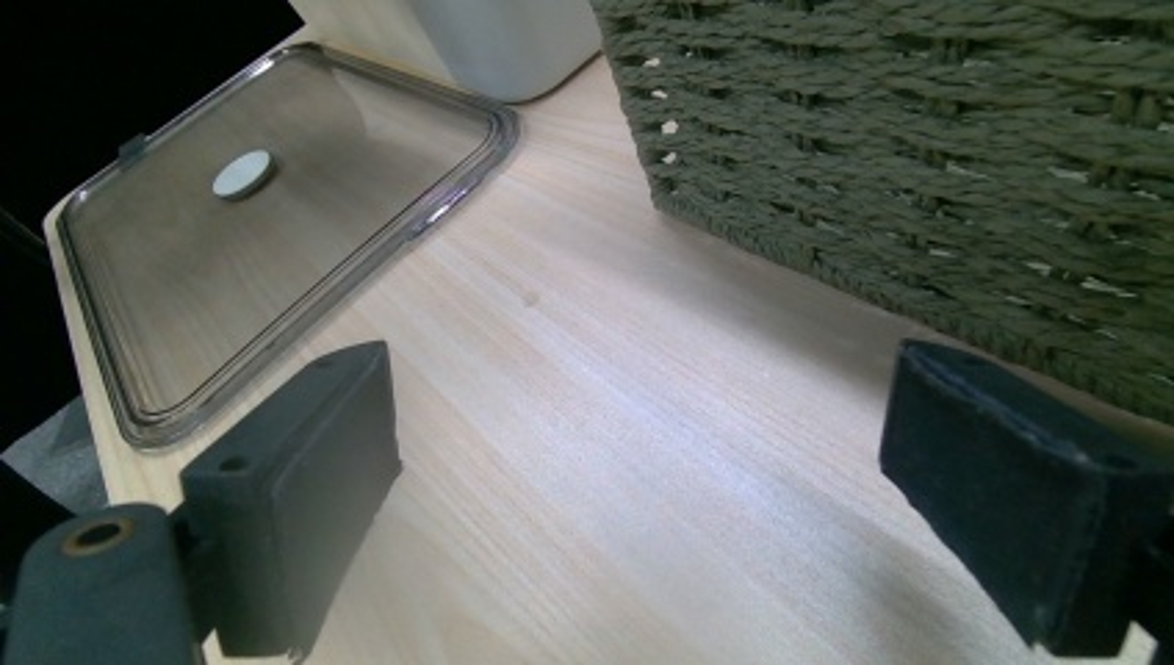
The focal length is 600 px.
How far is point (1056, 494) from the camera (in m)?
0.063
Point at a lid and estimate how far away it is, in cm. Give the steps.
Position in the image: (242, 214)
Edges: (94, 345), (406, 75)
Span in the image = sqrt((406 - 94)^2 + (345 - 75)^2) = 413 px
Physical span: about 20.4 cm
Distance from the camera = focal length * physical span / span in the image = 600 * 20.4 / 413 = 29.6 cm
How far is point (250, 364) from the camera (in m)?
0.226
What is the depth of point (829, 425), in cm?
14.1
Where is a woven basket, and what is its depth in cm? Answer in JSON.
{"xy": [915, 145], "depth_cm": 11.5}
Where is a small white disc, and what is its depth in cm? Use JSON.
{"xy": [242, 175], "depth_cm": 32.5}
